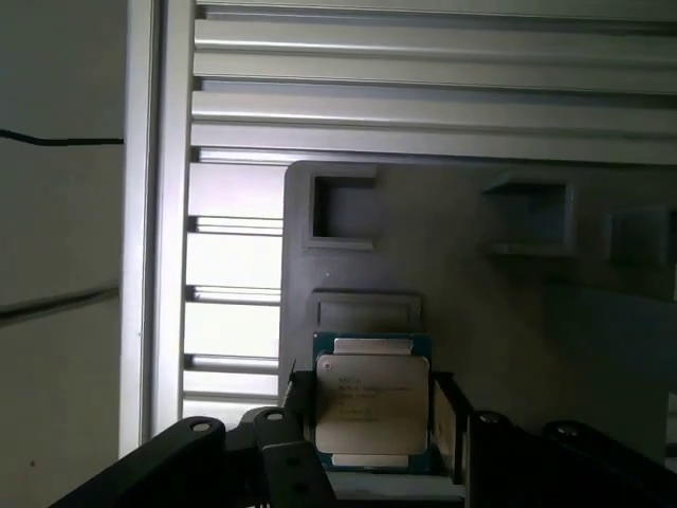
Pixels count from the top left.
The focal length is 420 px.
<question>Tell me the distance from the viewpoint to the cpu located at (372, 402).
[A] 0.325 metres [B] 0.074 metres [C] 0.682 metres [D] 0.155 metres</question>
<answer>D</answer>
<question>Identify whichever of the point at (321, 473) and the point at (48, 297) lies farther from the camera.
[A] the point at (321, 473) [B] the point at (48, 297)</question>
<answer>B</answer>
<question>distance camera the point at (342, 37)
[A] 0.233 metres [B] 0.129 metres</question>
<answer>A</answer>
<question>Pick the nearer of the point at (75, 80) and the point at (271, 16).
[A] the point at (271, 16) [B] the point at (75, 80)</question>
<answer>A</answer>
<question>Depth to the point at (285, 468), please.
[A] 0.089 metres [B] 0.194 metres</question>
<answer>A</answer>
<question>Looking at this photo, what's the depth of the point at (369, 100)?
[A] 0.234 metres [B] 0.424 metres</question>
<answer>A</answer>
